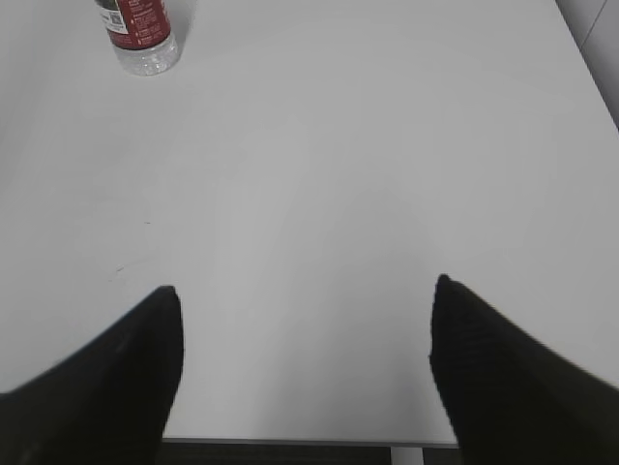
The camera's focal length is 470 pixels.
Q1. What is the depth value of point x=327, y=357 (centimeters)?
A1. 33.8

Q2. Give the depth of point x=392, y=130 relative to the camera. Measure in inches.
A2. 18.3

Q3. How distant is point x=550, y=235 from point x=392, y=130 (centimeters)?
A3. 17.0

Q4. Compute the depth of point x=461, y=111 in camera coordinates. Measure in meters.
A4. 0.479

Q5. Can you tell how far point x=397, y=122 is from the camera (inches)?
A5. 18.5

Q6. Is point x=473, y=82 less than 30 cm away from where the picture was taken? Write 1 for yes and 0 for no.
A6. 0

